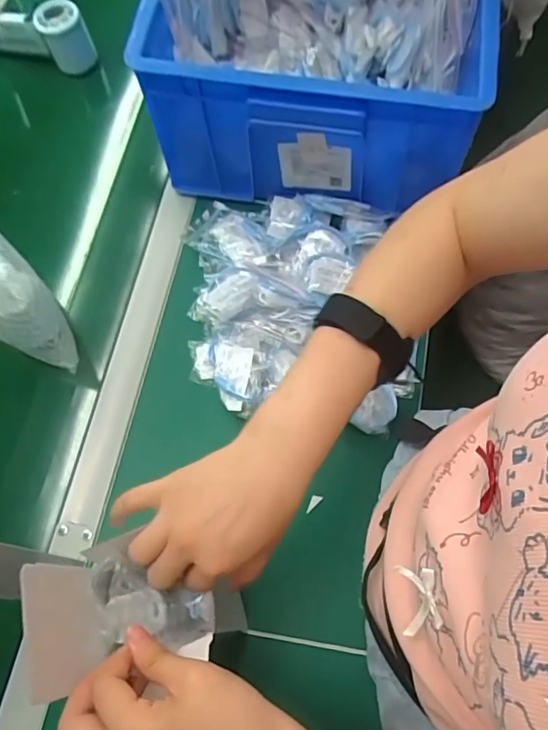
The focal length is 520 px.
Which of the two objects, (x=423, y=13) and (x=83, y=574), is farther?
(x=423, y=13)

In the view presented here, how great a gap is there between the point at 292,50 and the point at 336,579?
1.885 feet

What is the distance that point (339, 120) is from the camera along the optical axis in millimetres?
537

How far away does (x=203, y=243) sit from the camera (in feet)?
2.078

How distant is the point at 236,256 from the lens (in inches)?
24.15

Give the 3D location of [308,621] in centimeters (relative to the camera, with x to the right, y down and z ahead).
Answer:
(3.3, 24.7, 46.5)

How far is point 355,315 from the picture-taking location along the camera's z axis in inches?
12.83

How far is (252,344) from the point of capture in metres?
0.564

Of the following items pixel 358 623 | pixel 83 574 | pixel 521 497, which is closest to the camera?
pixel 521 497

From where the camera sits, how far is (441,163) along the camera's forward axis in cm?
60.3

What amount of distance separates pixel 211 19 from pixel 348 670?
2.192ft

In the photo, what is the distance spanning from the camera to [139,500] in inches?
12.49

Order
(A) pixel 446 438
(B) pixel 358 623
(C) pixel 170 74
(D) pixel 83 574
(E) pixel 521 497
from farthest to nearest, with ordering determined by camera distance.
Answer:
1. (C) pixel 170 74
2. (B) pixel 358 623
3. (A) pixel 446 438
4. (D) pixel 83 574
5. (E) pixel 521 497

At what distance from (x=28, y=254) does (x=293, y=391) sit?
82.0 cm

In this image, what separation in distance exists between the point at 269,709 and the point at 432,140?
537mm

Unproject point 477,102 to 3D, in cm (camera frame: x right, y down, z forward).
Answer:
(18.9, -23.3, 50.6)

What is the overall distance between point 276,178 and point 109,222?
0.654ft

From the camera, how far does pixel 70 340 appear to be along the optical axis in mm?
593

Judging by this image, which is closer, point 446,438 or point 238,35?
point 446,438

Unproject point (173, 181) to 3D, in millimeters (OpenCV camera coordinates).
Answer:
(-113, -204, 657)

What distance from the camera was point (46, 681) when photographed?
25.3 centimetres

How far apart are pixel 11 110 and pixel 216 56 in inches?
15.67
